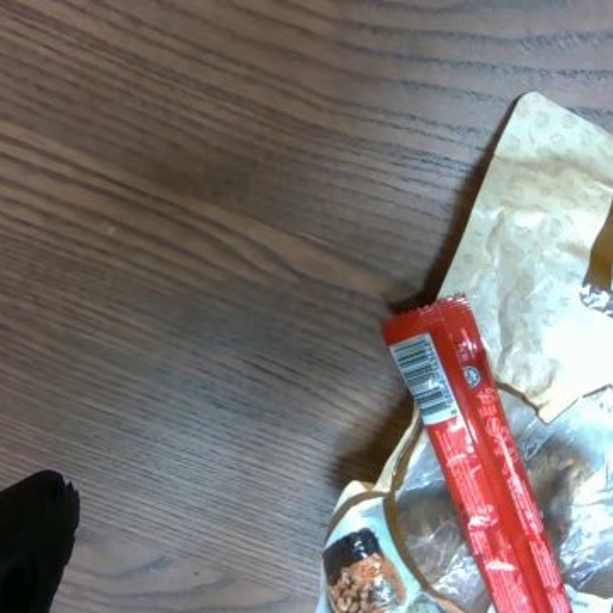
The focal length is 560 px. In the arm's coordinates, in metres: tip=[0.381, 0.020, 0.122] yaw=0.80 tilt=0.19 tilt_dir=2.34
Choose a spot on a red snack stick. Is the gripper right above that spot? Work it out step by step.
Red snack stick: at (433, 338)
Going straight down, the gripper lands at: (353, 308)
Error right in the image ≈ 0.029 m
Error up in the image ≈ -0.005 m
Image right, in the arm's axes = (cos(yaw), sin(yaw)) = (cos(0.80), sin(0.80)) = (0.697, 0.717)
Image up, in the arm's axes = (-sin(yaw), cos(yaw)) = (-0.717, 0.697)
Move = error right · image right + error up · image up = 0.029 · (0.697, 0.717) + (-0.005) · (-0.717, 0.697) = (0.024, 0.017) m
Target = tip + move = (0.381, 0.020) + (0.024, 0.017) = (0.405, 0.037) m
Distance to move = √(0.024² + 0.017²) = 0.029 m
Lined up (within 0.02 m)? 0.029 ≥ 0.02, so no
